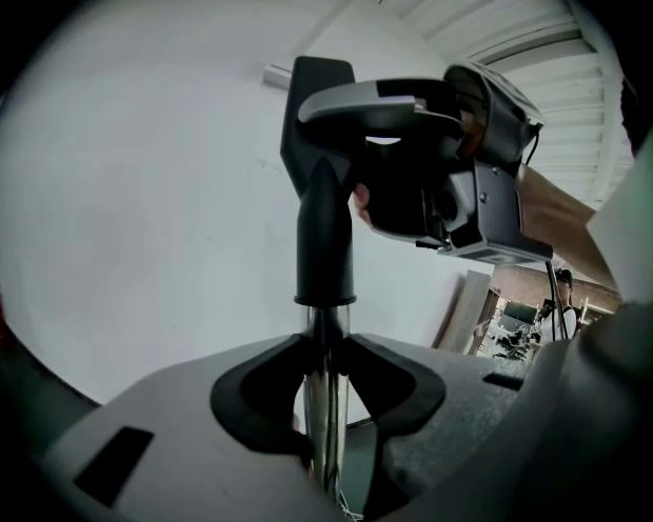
Measured from the camera, the closer of the spot at pixel (212, 321) and the chrome wand at (328, 350) is the chrome wand at (328, 350).
The spot at pixel (305, 152) lies at roughly 102 millimeters from the camera.
Looking at the spot at pixel (423, 278) and the spot at pixel (238, 294), the one further back is the spot at pixel (423, 278).
In camera coordinates, the spot at pixel (379, 285) has a depth of 492 millimeters.
The camera depth at the spot at pixel (273, 248) is 349 millimeters.
The vector from the spot at pixel (212, 321) to the chrome wand at (328, 350) has a length of 358 millimeters.
The camera is separated from the spot at pixel (248, 231) by 321 millimeters.
